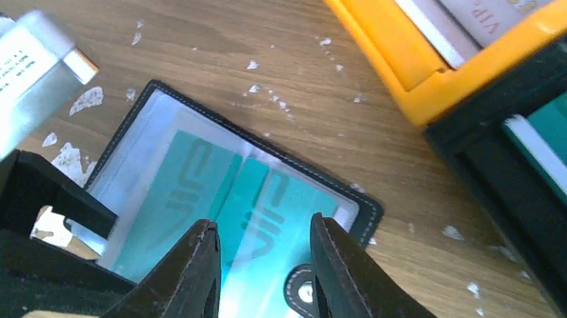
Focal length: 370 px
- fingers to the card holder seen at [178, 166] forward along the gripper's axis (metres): 0.10
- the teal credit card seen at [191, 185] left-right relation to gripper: left
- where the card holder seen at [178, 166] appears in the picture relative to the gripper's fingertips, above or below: above
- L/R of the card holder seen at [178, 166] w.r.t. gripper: left
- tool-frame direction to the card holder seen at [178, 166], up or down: down
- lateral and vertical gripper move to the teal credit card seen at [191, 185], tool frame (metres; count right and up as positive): (-0.04, -0.05)
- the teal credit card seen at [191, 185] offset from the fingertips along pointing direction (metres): 0.09
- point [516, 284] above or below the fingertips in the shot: below
